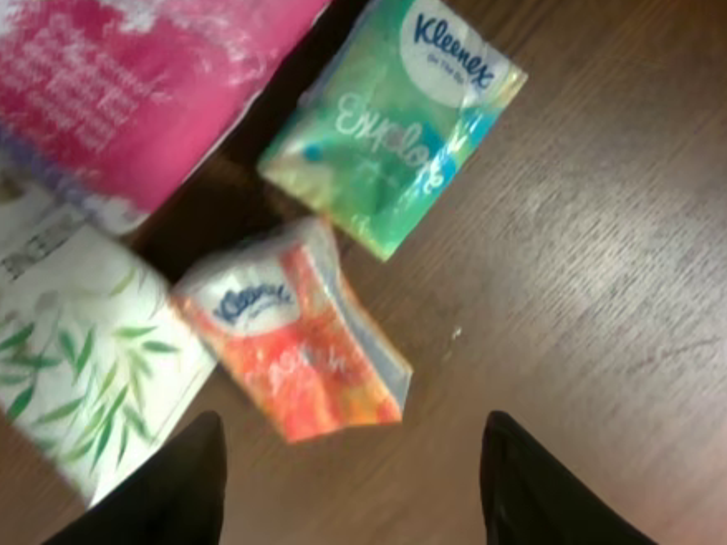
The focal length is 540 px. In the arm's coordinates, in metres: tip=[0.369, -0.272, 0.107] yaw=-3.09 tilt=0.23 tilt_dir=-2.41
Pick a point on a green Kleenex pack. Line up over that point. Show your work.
Green Kleenex pack: pixel (391, 115)
Spot straight below the gripper: (302, 292)
Error right in the picture ~ 0.027 m
Error up in the picture ~ 0.053 m
Picture right, in the arm's axes = (cos(yaw), sin(yaw)) = (cos(-3.09), sin(-3.09)) = (-0.999, -0.052)
Picture up, in the arm's axes = (-sin(yaw), cos(yaw)) = (0.052, -0.999)
Move = error right * picture right + error up * picture up = 0.027 * (-0.999, -0.052) + 0.053 * (0.052, -0.999) = (-0.024, -0.054) m
Target = tip + move = (0.369, -0.272) + (-0.024, -0.054) = (0.345, -0.326) m
Length of the move = sqrt((-0.024)**2 + (-0.054)**2) = 0.059 m
Already lined up (within 0.02 m)? 0.059 >= 0.02, so no
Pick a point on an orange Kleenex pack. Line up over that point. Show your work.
Orange Kleenex pack: pixel (295, 350)
Spot straight below the gripper: (302, 292)
Error right in the picture ~ -0.002 m
Error up in the picture ~ -0.023 m
Picture right, in the arm's axes = (cos(yaw), sin(yaw)) = (cos(-3.09), sin(-3.09)) = (-0.999, -0.052)
Picture up, in the arm's axes = (-sin(yaw), cos(yaw)) = (0.052, -0.999)
Move = error right * picture right + error up * picture up = -0.002 * (-0.999, -0.052) + (-0.023) * (0.052, -0.999) = (0.001, 0.023) m
Target = tip + move = (0.369, -0.272) + (0.001, 0.023) = (0.370, -0.249) m
Length of the move = sqrt(0.001**2 + 0.023**2) = 0.023 m
Already lined up (within 0.02 m)? 0.023 >= 0.02, so no
